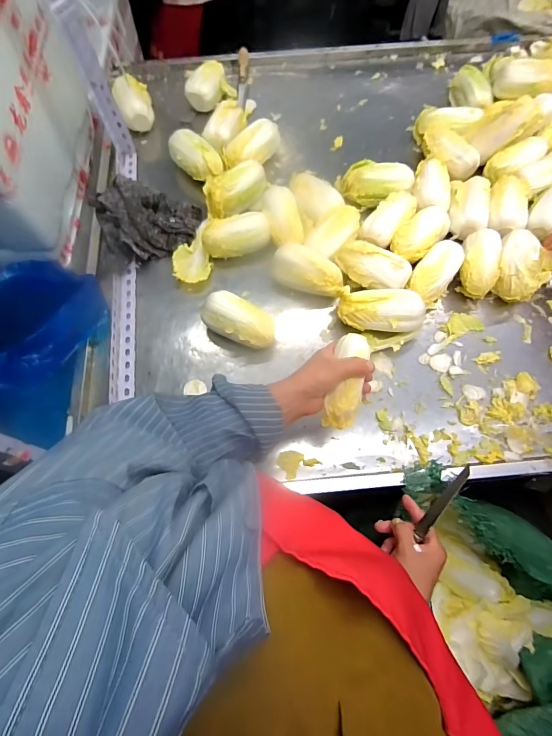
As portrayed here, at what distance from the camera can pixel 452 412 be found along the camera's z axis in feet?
2.019

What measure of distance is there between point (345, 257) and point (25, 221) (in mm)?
581

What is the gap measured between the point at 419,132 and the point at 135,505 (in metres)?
0.937

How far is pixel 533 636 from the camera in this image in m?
0.672

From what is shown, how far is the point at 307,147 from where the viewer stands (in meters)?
0.852

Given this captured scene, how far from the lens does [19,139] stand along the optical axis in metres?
0.632

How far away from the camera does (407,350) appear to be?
66.0 centimetres

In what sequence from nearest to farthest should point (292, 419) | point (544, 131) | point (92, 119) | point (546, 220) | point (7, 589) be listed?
point (7, 589), point (292, 419), point (546, 220), point (544, 131), point (92, 119)

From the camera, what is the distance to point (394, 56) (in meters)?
0.938

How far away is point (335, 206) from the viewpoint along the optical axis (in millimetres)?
718

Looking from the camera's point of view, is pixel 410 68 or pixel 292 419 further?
pixel 410 68

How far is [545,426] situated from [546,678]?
1.415 feet

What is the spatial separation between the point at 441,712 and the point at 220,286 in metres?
0.636

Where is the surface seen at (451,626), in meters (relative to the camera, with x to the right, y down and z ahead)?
(0.310, 0.456, 0.652)

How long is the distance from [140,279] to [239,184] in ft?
0.878

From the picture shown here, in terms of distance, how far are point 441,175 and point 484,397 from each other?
446 millimetres

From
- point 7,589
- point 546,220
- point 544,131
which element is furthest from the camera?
point 544,131

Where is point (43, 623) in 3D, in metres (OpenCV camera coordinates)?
(-0.080, 0.088, 0.127)

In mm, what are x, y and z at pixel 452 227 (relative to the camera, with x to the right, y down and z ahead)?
(346, -274, 723)

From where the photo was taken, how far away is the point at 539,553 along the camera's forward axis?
649 millimetres

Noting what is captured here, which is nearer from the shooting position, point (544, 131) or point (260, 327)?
point (260, 327)

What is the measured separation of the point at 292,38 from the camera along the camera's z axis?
6.402 ft

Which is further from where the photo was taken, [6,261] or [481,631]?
[6,261]
